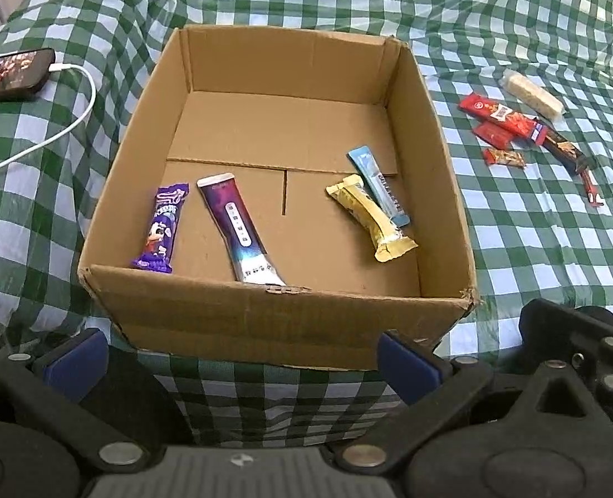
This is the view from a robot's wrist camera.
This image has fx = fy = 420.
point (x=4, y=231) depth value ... 26 centimeters.
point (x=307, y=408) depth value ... 43 centimeters.
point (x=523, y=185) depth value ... 51 centimeters.
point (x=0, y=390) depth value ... 7 centimeters.
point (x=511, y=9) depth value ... 66 centimeters.
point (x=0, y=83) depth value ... 30 centimeters.
